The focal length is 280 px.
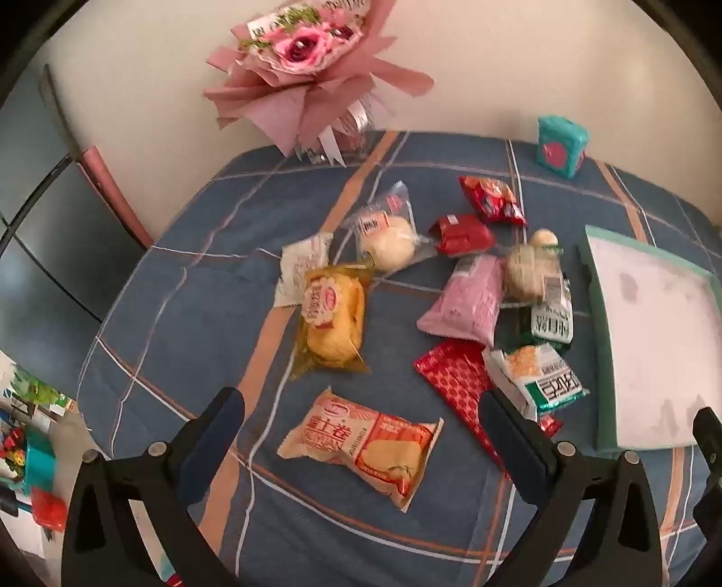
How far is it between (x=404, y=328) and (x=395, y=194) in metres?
0.135

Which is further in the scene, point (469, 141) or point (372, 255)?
point (469, 141)

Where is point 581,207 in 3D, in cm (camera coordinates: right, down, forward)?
(30.3, -14.1, 26.8)

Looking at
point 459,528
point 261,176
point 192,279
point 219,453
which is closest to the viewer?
point 219,453

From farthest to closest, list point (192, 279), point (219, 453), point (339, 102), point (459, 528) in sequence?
point (192, 279) > point (339, 102) > point (459, 528) > point (219, 453)

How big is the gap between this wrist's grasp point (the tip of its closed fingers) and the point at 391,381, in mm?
87

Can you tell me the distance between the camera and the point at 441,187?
332mm

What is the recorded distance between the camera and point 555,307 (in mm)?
186

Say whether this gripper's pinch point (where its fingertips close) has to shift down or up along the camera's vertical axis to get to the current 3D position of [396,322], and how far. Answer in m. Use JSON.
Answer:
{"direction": "up", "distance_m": 0.025}

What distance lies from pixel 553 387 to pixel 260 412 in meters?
0.227

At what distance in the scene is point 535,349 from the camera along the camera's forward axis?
0.558 feet

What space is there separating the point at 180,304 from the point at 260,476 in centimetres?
25.0

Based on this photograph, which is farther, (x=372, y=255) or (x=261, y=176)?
(x=261, y=176)

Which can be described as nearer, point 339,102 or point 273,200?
point 339,102

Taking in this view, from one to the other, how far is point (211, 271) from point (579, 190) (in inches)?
21.45

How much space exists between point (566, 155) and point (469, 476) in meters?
0.443

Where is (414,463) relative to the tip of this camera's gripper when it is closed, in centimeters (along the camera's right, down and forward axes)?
(3.3, 5.7, 1.7)

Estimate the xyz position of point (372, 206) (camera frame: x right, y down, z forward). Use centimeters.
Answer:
(1.3, -10.5, 26.4)

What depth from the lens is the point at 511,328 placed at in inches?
8.37

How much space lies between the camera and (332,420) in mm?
172

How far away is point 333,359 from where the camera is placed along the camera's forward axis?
0.681ft

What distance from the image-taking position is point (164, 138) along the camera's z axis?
0.611 metres

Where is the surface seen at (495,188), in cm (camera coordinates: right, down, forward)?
(14.6, -13.0, 25.1)

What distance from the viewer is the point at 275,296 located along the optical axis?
11.10 inches

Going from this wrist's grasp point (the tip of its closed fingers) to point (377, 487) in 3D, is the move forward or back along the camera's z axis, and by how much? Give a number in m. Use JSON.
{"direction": "forward", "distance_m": 0.019}

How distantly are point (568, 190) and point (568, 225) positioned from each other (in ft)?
0.306

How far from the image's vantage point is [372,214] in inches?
10.13
